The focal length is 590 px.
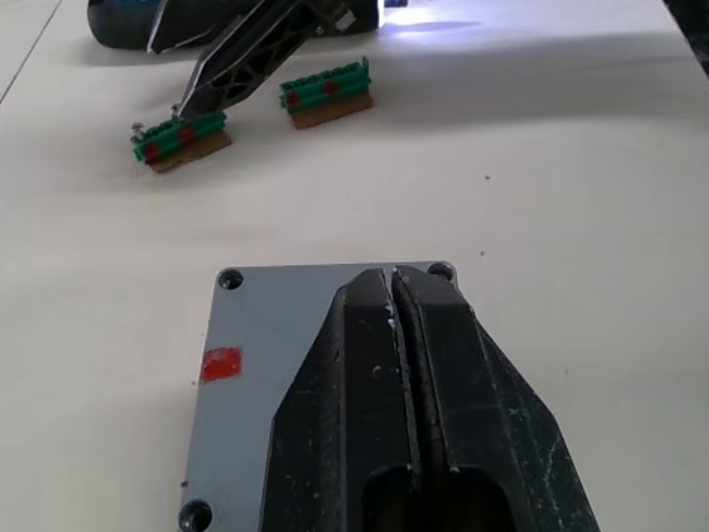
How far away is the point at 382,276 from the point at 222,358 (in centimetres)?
7.9

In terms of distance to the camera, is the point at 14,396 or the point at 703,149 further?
the point at 703,149

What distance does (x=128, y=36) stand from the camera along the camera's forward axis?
1.075 ft

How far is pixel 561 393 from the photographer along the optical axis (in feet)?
0.693

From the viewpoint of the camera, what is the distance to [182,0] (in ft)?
0.982

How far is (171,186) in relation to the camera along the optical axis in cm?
27.9

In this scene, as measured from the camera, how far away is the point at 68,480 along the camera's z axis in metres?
0.201

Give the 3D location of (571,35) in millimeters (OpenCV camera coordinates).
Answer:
(125, -133, 336)

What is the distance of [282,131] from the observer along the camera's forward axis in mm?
298

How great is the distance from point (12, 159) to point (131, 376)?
15.5 cm

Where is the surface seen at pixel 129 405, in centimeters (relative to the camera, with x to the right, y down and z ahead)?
(-8.3, 5.1, 21.6)

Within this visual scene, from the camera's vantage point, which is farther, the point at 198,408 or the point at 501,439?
the point at 198,408

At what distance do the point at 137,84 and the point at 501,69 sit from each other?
0.204 m

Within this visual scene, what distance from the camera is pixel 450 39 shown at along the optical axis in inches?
13.27

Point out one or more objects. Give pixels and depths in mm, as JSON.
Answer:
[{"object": "grey lid", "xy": [260, 387], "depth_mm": 149}, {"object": "electric screwdriver", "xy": [143, 15], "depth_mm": 318}]

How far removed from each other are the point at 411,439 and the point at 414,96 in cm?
27.1

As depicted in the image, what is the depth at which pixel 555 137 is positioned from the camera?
287 millimetres

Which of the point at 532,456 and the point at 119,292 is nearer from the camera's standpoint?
the point at 532,456
